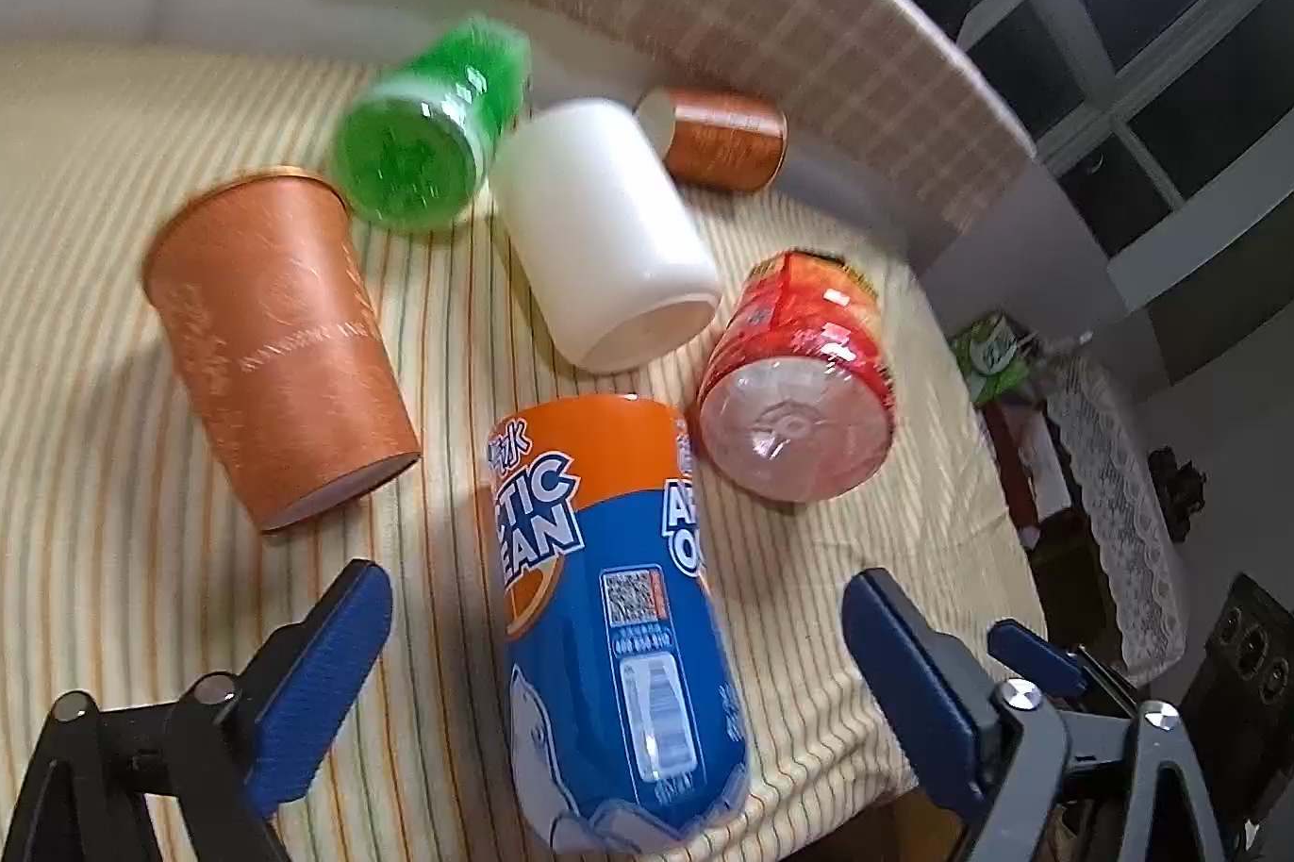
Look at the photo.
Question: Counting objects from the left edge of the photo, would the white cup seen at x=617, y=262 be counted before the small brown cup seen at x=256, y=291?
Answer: no

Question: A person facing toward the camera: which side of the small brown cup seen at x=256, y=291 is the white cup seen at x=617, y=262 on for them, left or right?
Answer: left

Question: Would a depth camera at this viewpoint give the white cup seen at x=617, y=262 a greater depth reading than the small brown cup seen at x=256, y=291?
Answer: yes

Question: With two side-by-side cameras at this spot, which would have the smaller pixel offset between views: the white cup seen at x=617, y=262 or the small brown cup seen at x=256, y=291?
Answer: the white cup

